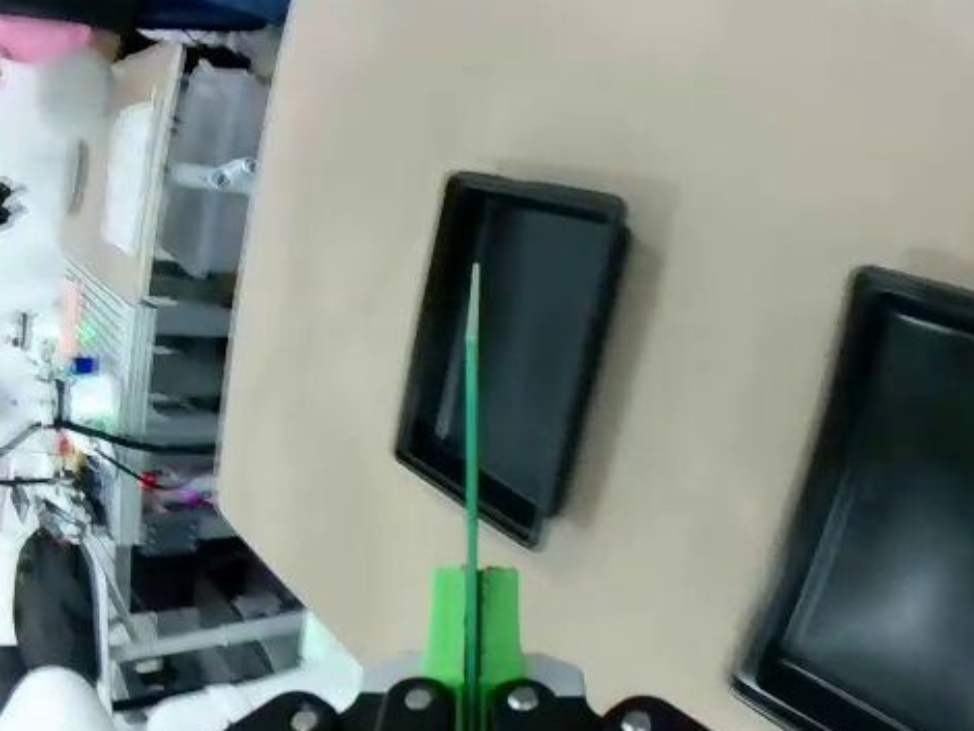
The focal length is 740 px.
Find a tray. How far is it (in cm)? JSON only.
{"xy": [548, 241], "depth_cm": 41.8}
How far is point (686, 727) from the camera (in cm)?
9.9
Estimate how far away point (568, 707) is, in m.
0.106
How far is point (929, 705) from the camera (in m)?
0.250
